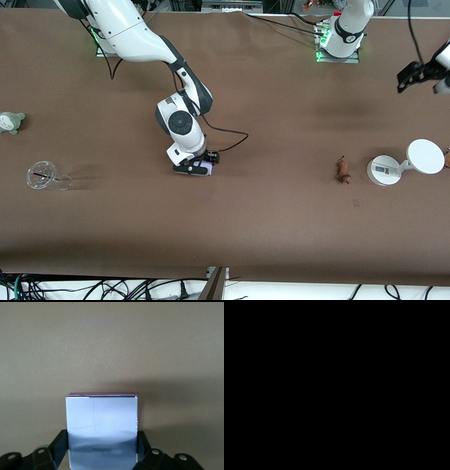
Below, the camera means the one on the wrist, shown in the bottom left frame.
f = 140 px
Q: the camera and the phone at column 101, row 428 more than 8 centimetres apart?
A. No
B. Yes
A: B
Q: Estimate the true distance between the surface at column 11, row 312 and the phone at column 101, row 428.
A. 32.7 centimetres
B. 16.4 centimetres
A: B
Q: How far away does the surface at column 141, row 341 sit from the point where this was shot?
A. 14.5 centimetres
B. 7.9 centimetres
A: A
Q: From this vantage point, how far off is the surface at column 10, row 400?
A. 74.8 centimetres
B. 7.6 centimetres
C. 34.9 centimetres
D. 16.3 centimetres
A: D
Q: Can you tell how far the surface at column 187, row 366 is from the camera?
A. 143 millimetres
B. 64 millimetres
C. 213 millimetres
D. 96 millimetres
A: A
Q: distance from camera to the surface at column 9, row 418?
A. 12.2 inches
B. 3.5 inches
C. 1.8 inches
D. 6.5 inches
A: D
